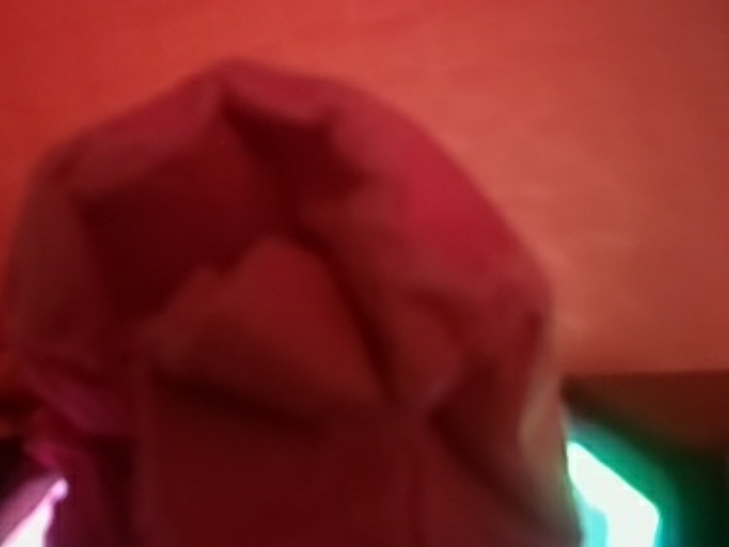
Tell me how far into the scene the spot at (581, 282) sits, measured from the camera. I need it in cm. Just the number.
8.5
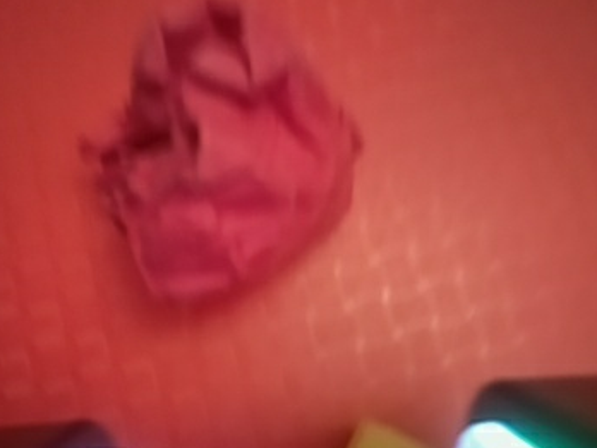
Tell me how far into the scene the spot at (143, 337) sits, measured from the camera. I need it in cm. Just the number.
11.3
